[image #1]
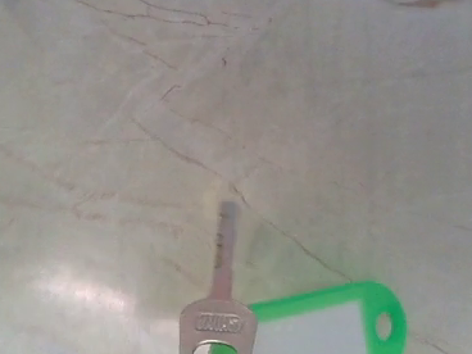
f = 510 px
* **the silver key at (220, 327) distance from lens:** 9.1 cm.
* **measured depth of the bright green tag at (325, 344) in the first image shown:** 12.4 cm.
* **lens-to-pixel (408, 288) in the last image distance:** 12.1 cm.
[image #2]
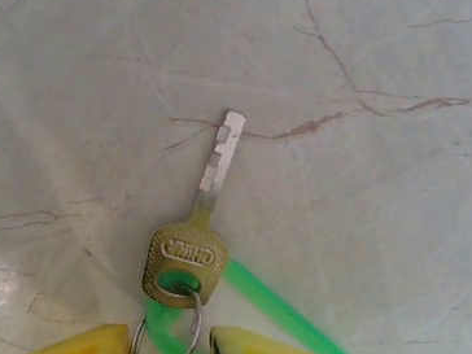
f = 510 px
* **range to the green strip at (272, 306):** 10.0 cm.
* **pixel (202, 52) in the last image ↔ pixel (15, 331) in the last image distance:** 6.1 cm.
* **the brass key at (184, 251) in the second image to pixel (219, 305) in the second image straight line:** 1.5 cm.
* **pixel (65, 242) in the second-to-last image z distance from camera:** 12.0 cm.
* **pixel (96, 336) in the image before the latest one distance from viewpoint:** 12.4 cm.
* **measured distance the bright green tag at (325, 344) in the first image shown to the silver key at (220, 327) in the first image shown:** 4.4 cm.
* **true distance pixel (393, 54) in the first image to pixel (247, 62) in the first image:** 3.1 cm.
